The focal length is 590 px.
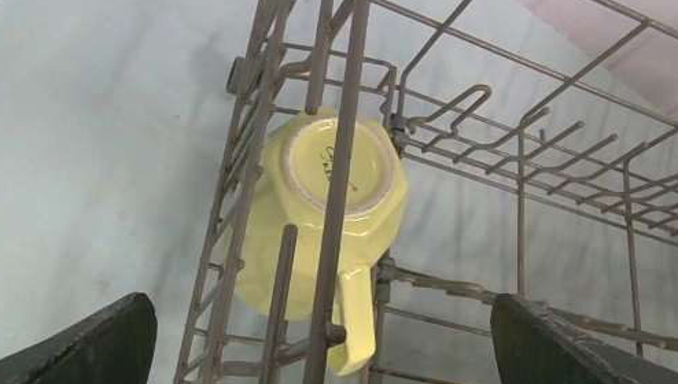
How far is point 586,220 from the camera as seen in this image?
1.701 feet

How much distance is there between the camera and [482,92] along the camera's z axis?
20.98 inches

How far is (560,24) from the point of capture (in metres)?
0.620

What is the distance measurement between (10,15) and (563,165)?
434 millimetres

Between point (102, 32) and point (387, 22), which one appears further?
point (387, 22)

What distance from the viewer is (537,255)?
47.9 centimetres

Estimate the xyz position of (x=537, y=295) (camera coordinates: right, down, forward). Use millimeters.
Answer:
(156, 82, 461)

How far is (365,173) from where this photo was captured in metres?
0.244

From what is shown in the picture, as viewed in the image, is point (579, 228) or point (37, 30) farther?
point (579, 228)

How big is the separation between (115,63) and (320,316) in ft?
1.087

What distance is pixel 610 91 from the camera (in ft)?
2.007

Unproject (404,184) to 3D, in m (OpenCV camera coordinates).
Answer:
(0.028, -0.003, 0.254)

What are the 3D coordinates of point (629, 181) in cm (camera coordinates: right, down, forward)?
(26.7, -0.9, 54.9)

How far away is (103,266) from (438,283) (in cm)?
22.2

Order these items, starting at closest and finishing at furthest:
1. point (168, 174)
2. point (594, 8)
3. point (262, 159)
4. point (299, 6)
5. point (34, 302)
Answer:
point (262, 159)
point (34, 302)
point (168, 174)
point (299, 6)
point (594, 8)

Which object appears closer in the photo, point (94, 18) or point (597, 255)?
point (94, 18)

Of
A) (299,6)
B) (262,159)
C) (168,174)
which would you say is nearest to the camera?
(262,159)

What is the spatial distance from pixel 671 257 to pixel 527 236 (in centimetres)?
16.4

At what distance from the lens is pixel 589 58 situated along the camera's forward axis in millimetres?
623

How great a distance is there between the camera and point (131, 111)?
1.291 ft

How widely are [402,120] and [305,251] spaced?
27.5cm

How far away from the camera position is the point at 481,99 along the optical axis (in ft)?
1.633

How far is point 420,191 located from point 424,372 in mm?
139
